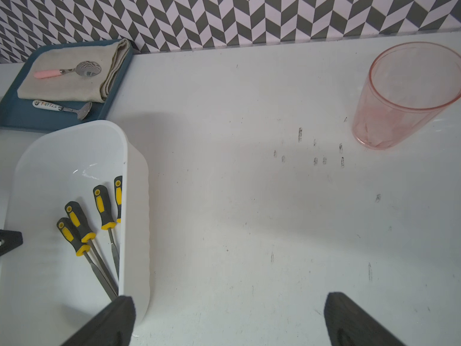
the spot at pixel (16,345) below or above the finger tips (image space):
below
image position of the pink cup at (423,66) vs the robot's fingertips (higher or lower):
higher
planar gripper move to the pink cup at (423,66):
20.0 cm right / 9.8 cm up
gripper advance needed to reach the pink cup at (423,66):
16.2 cm
